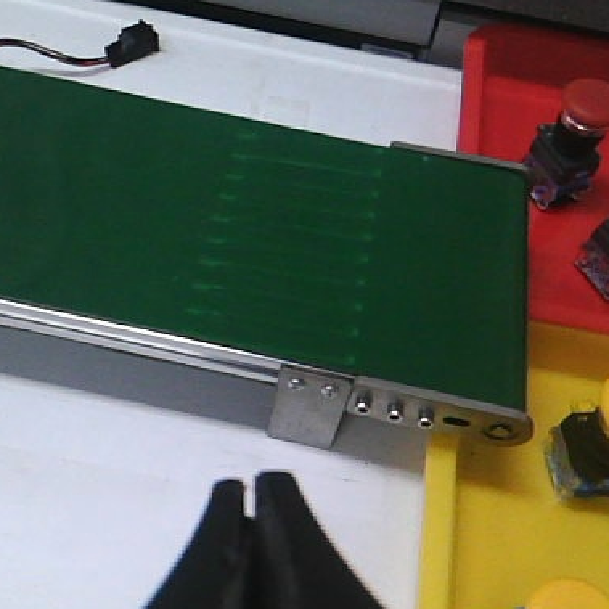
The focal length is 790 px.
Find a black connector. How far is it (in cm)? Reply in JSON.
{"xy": [135, 42], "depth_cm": 55.4}
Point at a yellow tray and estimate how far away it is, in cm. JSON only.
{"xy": [500, 534], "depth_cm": 38.6}
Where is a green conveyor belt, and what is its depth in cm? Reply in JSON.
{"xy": [343, 256], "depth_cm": 38.7}
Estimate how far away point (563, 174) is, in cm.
48.0
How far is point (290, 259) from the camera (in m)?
0.384
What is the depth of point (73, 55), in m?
0.557
